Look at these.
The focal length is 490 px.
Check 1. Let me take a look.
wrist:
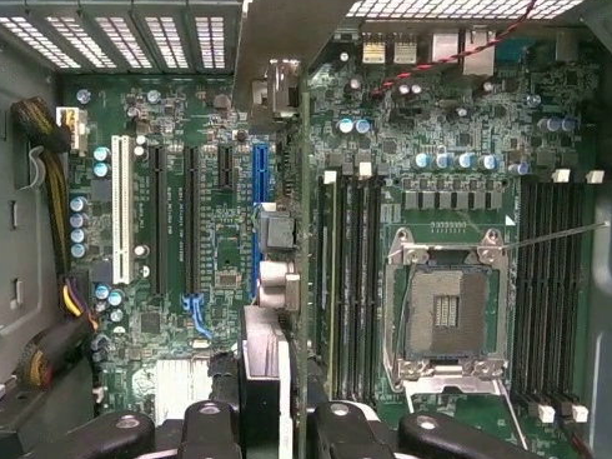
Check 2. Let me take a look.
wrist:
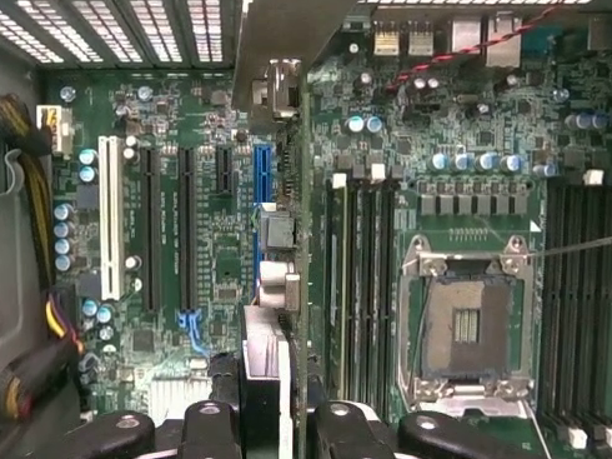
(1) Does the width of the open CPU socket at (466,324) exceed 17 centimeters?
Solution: no
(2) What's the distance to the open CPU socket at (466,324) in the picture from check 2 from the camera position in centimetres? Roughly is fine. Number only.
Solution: 28
